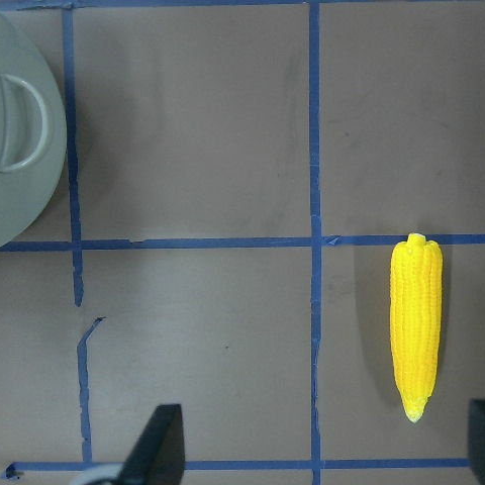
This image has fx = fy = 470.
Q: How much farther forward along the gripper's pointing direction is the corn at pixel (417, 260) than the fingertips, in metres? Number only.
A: 0.274
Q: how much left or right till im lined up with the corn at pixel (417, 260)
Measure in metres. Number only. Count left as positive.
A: -0.104
